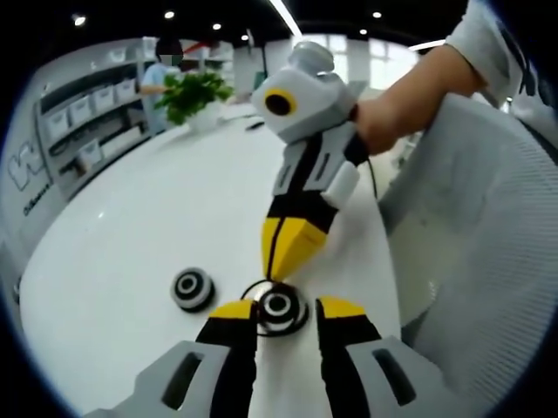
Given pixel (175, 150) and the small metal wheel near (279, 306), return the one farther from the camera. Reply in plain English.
Pixel (175, 150) is further.
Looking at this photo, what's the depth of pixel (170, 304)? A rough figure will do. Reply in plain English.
Close to 14 cm.
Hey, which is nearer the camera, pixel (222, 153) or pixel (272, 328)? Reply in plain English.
Pixel (272, 328), it seems.
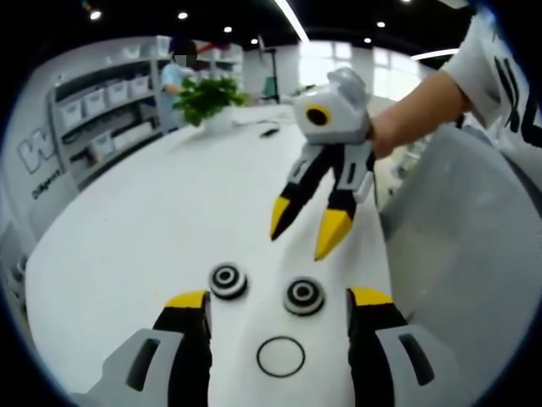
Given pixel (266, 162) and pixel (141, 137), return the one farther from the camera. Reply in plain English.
Pixel (141, 137) is further.
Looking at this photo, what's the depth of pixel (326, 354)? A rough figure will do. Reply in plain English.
Close to 12 cm.
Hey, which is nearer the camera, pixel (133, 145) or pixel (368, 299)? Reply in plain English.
Pixel (368, 299), it seems.
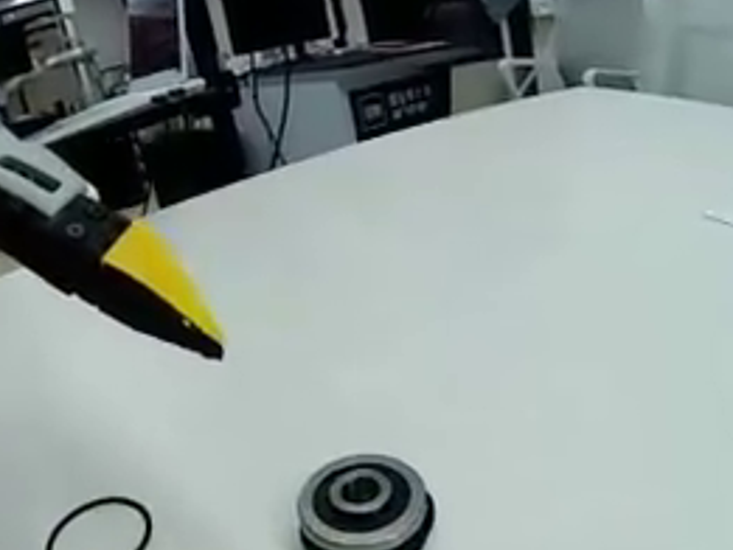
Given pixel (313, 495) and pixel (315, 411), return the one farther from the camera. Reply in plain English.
Pixel (315, 411) is further.
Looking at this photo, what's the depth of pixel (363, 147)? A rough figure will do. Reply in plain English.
Close to 72 cm.
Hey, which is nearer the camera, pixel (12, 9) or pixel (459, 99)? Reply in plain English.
Pixel (459, 99), it seems.
